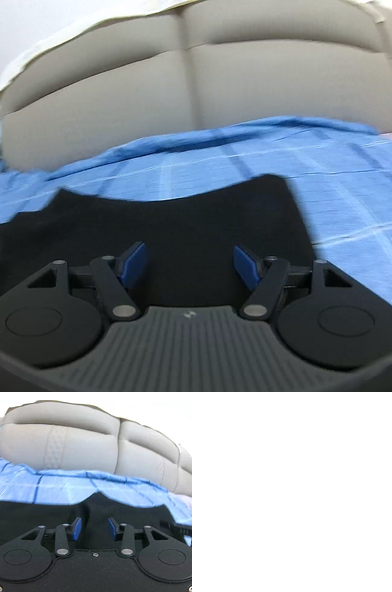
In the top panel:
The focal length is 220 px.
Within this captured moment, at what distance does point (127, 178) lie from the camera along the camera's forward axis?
35.2 cm

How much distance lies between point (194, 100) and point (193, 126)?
0.062m

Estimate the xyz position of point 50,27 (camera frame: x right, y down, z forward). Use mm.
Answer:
(-452, -526, 443)

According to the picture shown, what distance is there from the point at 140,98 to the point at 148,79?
0.049 meters

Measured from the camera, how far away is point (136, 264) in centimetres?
10.7

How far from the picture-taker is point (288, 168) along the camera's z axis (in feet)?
0.920

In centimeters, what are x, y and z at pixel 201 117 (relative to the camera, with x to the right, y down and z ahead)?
(1.2, -17.6, 49.1)

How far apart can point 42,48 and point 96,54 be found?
215 mm

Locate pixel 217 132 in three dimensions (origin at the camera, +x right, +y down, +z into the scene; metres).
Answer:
(0.044, -0.125, 0.438)

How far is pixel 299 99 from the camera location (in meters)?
0.434

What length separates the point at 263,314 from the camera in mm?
55

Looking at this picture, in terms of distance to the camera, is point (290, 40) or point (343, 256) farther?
point (290, 40)

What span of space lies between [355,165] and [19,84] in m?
0.862

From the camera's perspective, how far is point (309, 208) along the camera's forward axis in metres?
0.204

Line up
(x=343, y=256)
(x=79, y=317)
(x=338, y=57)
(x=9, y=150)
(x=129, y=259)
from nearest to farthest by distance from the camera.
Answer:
1. (x=79, y=317)
2. (x=129, y=259)
3. (x=343, y=256)
4. (x=338, y=57)
5. (x=9, y=150)

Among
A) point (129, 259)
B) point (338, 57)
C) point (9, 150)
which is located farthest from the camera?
point (9, 150)

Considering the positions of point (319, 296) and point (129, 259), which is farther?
point (129, 259)

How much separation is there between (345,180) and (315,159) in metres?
0.071

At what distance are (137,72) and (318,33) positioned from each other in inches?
18.70

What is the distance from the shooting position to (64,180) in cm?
43.4

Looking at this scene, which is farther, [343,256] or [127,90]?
[127,90]

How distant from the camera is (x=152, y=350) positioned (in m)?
0.042

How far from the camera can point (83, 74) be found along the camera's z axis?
0.473m
